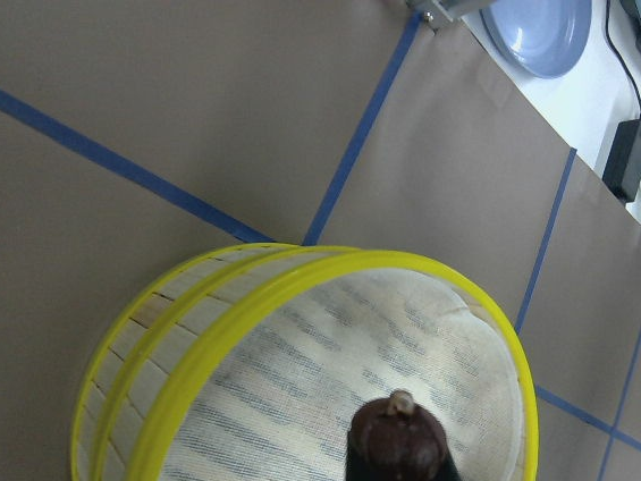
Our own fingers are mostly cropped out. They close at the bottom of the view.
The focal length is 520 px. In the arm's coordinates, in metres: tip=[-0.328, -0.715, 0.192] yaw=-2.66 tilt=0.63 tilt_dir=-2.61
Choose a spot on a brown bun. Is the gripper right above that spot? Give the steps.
Brown bun: pixel (397, 441)
Where the gripper would land: (248, 384)
Error right in the image ≈ -0.015 m (measured in the arm's xy plane; from this camera angle, the point appears right of the landing spot)
Error up in the image ≈ 0.017 m (measured in the arm's xy plane; from this camera angle, the point appears below the landing spot)
Image right, in the arm's axes = (cos(yaw), sin(yaw)) = (cos(-2.66), sin(-2.66)) = (-0.886, -0.463)
Image up, in the arm's axes = (-sin(yaw), cos(yaw)) = (0.463, -0.886)
Move = error right * image right + error up * image up = -0.015 * (-0.886, -0.463) + 0.017 * (0.463, -0.886) = (0.021, -0.008) m
Target = tip + move = (-0.328, -0.715) + (0.021, -0.008) = (-0.307, -0.723) m
Distance to move = sqrt(0.021^2 + (-0.008)^2) = 0.022 m
Lined up (within 0.02 m)? 0.022 >= 0.02, so no
